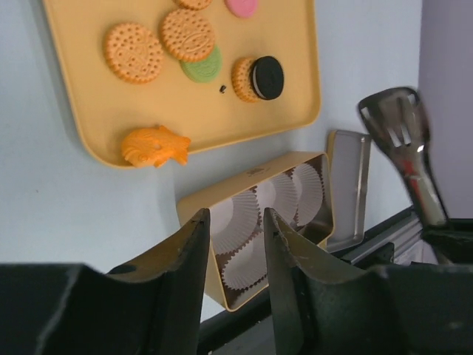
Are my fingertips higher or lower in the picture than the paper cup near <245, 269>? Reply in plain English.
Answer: The fingertips are higher in the picture.
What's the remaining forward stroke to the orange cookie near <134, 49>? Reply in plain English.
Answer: The axial distance from the jaws to the orange cookie near <134, 49> is 146 mm.
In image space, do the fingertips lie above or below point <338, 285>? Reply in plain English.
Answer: The fingertips appear above point <338, 285> in the image.
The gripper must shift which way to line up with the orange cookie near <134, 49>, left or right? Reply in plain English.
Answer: From the hand's current position, the orange cookie near <134, 49> is to the left.
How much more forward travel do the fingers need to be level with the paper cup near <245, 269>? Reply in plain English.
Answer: Measured along the approach axis, the fingertips are short of the paper cup near <245, 269> by 42 mm.
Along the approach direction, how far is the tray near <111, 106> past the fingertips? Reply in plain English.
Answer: Only counting the approach direction, the tray near <111, 106> is forward of the fingertip plane by 113 mm.
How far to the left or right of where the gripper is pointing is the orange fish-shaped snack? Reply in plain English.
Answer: The side-to-side move that centers the gripper on the orange fish-shaped snack is 71 mm to the left.
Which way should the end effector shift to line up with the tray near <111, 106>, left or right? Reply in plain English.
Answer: The side of the gripper that the tray near <111, 106> is on is the left.
